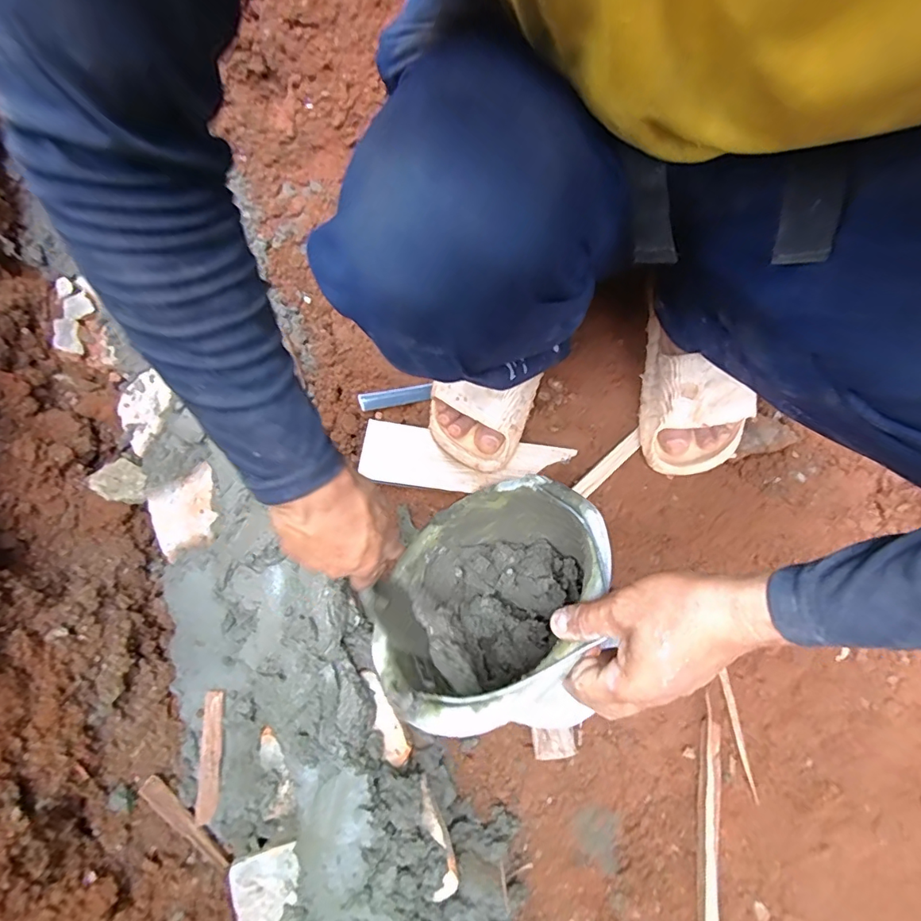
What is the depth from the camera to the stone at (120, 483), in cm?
61.5
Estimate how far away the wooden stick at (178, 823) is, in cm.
51.8
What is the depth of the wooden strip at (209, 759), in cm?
53.3
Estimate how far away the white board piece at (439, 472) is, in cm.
62.3
